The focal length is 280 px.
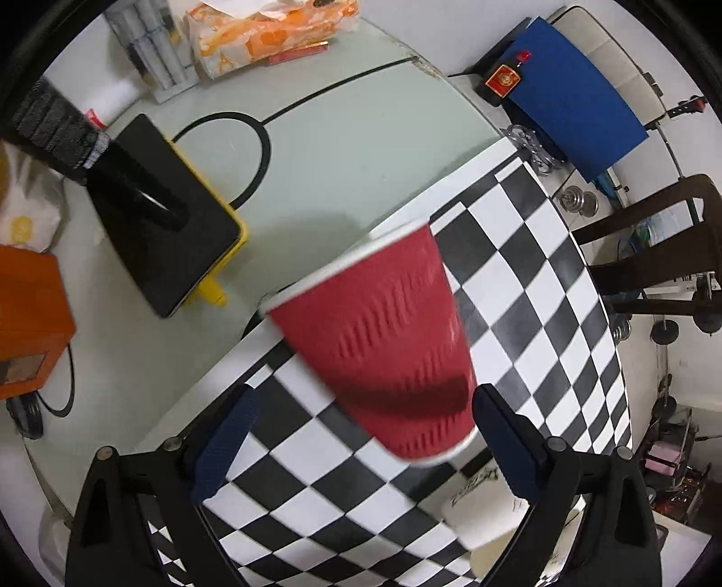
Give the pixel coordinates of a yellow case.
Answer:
[166,216]

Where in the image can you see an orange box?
(27, 325)

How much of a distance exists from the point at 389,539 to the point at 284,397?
0.15 meters

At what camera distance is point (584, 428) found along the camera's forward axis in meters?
0.20

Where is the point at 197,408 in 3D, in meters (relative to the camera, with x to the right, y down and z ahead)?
(-0.108, 0.067, 0.149)

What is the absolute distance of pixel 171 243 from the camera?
0.421ft

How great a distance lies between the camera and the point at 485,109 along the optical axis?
20.30 inches

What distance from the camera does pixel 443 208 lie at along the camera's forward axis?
0.18 meters

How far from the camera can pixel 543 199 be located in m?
0.19

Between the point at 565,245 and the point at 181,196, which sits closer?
the point at 181,196

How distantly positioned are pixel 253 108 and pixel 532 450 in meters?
0.25

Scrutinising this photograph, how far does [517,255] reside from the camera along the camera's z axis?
0.19 meters

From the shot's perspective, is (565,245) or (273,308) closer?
(273,308)

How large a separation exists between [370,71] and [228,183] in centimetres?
15.2

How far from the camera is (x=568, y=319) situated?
195mm

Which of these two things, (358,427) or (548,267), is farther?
(548,267)

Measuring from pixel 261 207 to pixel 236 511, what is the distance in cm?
22.0

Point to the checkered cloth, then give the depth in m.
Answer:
(533, 280), 0.188 m

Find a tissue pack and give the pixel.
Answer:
(270, 32)

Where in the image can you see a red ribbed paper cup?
(384, 342)

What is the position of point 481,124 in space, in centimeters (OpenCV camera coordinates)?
(10.2, -15.6, 18.6)

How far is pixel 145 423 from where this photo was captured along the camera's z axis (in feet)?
0.47
